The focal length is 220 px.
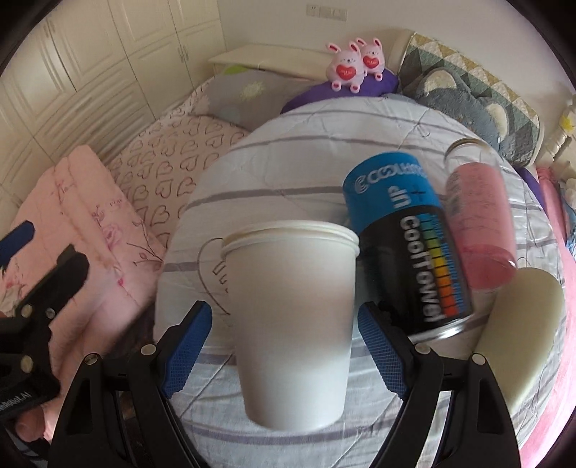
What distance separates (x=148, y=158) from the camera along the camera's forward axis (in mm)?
862

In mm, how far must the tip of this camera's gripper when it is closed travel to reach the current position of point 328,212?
84

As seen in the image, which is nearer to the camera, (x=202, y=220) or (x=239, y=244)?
(x=239, y=244)

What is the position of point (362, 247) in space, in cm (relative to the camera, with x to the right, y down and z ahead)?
(4.5, 0.0, 12.1)

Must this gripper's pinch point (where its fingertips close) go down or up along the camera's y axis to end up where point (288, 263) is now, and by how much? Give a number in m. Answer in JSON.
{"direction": "up", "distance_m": 0.030}

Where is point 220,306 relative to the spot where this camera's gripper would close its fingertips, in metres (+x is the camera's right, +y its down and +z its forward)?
(-0.045, 0.005, 0.016)

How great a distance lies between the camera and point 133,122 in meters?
1.179

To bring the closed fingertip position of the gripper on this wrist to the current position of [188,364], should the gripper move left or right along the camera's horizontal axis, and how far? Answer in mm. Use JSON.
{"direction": "left", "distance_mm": 42}

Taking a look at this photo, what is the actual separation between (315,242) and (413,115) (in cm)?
29.8

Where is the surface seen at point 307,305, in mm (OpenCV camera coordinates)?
(10, 24, 87)

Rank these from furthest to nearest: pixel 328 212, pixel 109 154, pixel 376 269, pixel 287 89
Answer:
pixel 109 154 → pixel 287 89 → pixel 328 212 → pixel 376 269

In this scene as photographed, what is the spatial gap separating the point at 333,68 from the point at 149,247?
0.713 meters

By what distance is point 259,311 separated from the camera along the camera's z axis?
90 mm

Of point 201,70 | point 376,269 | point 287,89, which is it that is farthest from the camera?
point 201,70

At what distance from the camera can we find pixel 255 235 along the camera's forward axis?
0.295 feet

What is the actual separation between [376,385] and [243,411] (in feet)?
0.294

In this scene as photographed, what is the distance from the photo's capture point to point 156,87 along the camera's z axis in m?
1.127

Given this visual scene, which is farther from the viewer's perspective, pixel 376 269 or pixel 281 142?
pixel 281 142

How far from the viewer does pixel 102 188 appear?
21.81 inches

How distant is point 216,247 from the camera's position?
0.164 meters

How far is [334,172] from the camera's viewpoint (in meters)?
0.190

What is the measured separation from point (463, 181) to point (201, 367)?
0.244 m

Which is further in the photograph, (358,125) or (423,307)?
(358,125)

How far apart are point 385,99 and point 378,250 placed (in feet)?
0.957

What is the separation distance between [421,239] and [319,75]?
1048 mm

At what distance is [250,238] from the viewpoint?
0.091 m

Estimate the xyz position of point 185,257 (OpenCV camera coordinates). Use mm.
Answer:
(-77, 9, 164)
